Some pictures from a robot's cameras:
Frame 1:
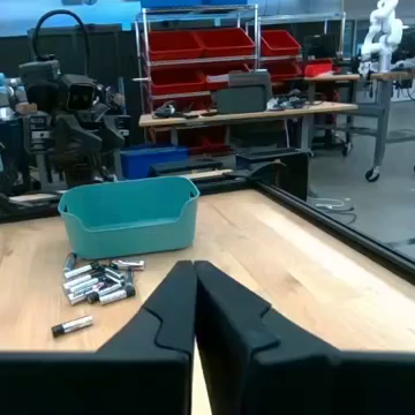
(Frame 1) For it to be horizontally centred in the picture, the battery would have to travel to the right.
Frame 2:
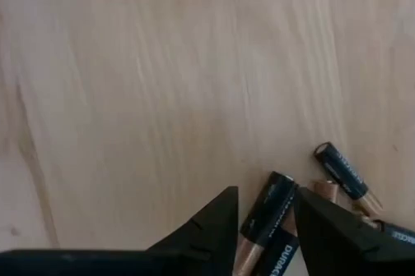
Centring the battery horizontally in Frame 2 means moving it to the left.
